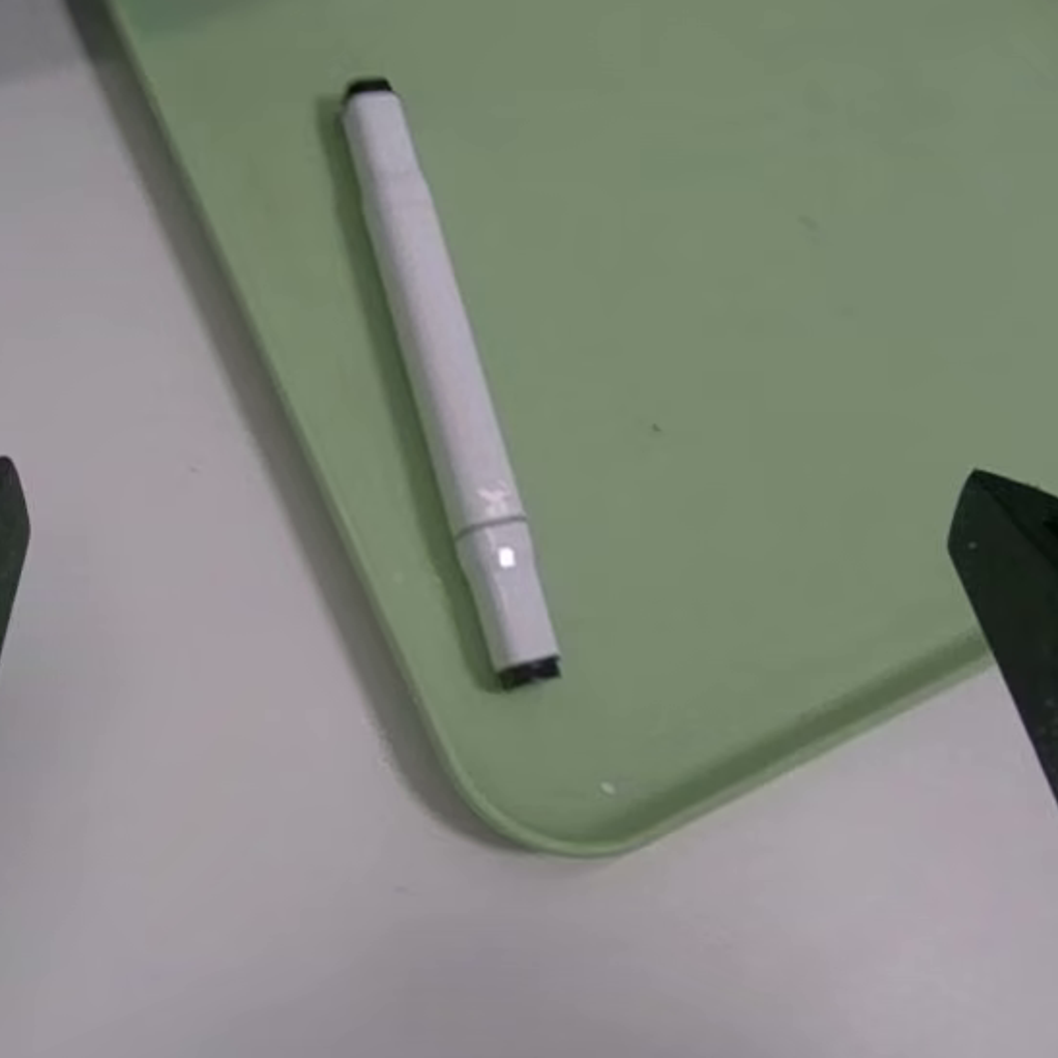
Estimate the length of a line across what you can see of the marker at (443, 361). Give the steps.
Physical span ≈ 15.2 cm
Edge pixels: (365, 81), (533, 682)
Span in the image = √((533 - 365)² + (682 - 81)²) = 624 px
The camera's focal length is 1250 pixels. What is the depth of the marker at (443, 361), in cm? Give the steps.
Distance from the camera = focal length · physical span / span in the image = 1250 · 15.2 / 624 = 30.4 cm
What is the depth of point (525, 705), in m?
0.286
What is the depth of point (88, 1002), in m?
0.252
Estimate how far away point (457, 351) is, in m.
0.291
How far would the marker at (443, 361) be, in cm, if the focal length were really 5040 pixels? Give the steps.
Distance from the camera = focal length · physical span / span in the image = 5040 · 15.2 / 624 = 122.8 cm
